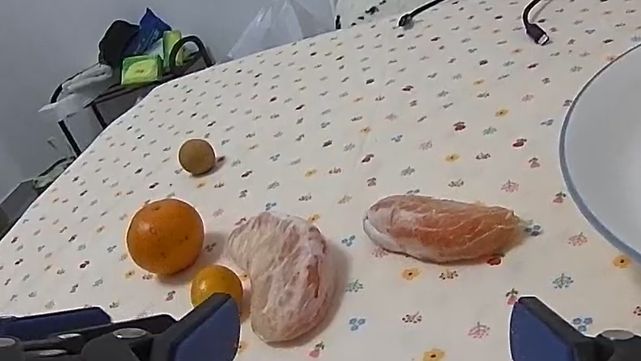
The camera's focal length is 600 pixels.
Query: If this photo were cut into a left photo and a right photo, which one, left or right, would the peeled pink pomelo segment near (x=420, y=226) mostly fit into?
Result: right
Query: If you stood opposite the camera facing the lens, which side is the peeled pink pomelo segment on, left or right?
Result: left
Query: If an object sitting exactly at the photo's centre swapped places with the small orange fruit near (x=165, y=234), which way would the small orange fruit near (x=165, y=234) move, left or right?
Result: right
